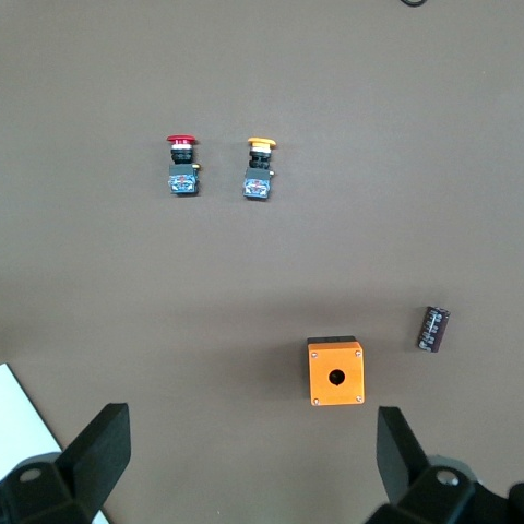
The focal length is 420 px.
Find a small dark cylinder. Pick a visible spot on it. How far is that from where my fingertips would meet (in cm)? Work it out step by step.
Where the fingertips would meet: pixel (257, 417), depth ≈ 16.4 cm
Small dark cylinder: pixel (432, 330), depth ≈ 60.3 cm
Forward = object depth - fingertip depth = 60.3 - 16.4 = 43.9 cm
Right of the fingertips ≈ 22.1 cm
Down from the fingertips ≈ 3.5 cm
Distance = √(forward² + right² + down²) = √(43.9² + 22.1² + 3.5²) = 49.3 cm
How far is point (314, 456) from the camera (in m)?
0.653
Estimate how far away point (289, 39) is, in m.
0.582
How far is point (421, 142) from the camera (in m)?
0.597
